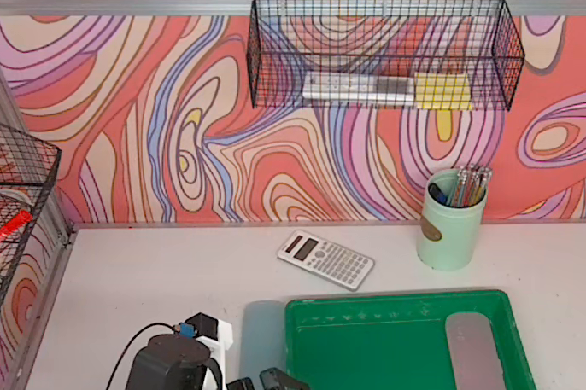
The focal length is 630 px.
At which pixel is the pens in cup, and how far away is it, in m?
(467, 189), 1.071 m
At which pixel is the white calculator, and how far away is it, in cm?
(325, 259), 115.8 cm
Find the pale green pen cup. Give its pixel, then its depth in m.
(449, 235), 1.098 m
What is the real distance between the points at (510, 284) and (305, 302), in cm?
38.9
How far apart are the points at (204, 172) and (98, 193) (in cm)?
21.8
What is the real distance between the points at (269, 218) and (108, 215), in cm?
32.2
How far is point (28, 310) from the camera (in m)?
1.153
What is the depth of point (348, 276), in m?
1.136
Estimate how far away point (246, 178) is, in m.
1.188
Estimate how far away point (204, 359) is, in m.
0.562
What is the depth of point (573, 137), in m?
1.133
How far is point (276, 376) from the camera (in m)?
0.646
